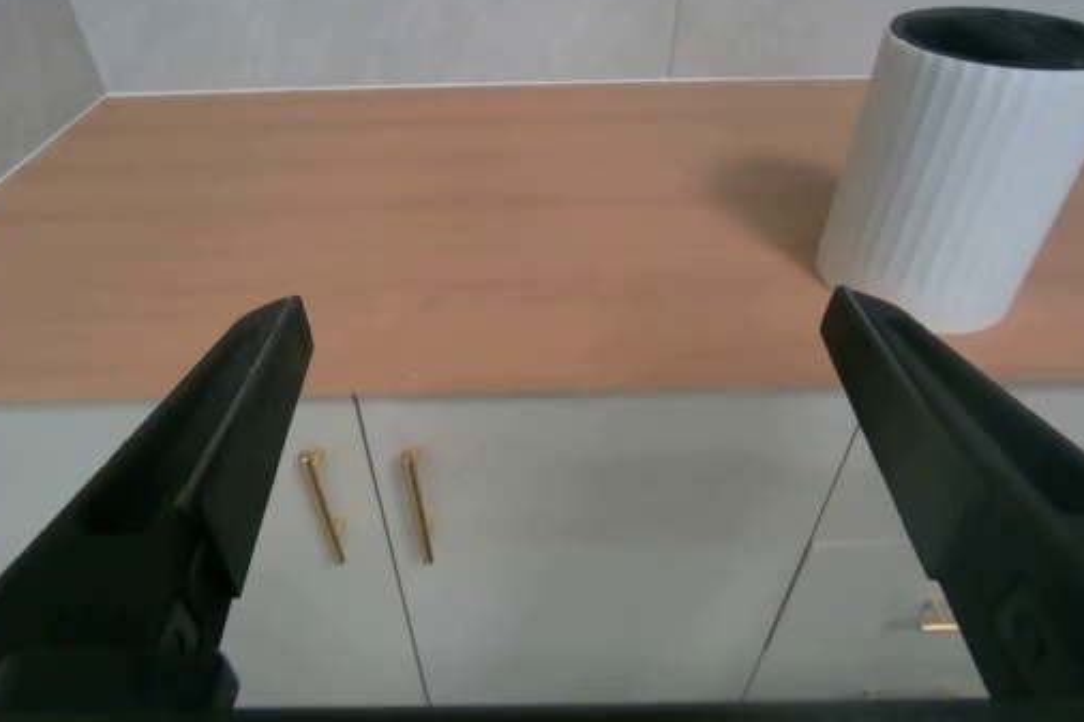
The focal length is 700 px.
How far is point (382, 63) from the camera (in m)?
0.955
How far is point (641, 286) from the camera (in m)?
0.578
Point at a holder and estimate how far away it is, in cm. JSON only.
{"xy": [969, 157], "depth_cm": 44.5}
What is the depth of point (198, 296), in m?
0.581
